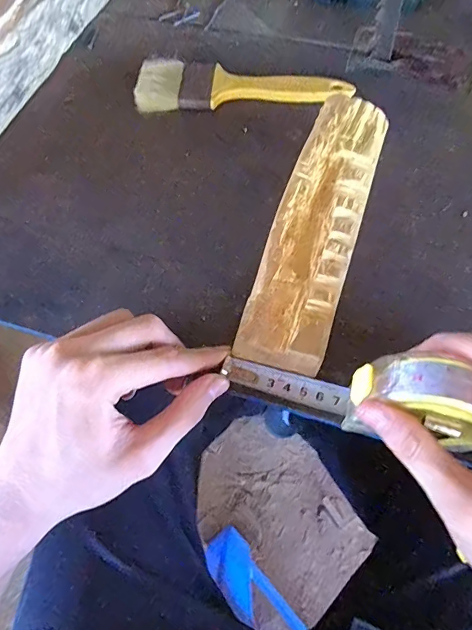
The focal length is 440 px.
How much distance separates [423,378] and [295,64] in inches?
11.82

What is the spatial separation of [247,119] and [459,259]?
19.8 cm

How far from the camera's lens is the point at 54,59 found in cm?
39.4

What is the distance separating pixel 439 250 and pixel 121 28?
348 mm

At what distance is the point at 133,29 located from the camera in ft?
1.334

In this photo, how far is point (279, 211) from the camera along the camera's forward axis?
0.276 meters

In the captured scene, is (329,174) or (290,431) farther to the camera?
(290,431)

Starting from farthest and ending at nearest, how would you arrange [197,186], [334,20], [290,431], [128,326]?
[290,431] > [334,20] > [197,186] > [128,326]

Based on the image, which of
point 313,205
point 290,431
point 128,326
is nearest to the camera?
point 128,326

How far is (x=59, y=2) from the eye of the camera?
38.8 centimetres

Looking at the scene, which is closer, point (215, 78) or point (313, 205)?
point (313, 205)

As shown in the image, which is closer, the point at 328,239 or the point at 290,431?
the point at 328,239

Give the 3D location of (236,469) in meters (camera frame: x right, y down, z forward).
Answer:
(0.002, 0.334, 0.951)

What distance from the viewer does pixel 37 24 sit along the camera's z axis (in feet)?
1.230

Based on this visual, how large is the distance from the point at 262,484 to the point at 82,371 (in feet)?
2.663

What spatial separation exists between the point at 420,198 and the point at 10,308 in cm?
30.3

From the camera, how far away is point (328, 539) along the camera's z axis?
2.926 feet

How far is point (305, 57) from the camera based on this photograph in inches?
15.04

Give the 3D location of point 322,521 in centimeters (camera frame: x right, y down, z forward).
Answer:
(18.0, 42.6, 90.8)

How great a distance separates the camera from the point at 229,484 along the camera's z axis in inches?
36.95

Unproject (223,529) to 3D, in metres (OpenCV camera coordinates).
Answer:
(-0.025, 0.441, 0.900)

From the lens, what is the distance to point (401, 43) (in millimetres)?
383

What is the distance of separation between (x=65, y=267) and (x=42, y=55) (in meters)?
0.210
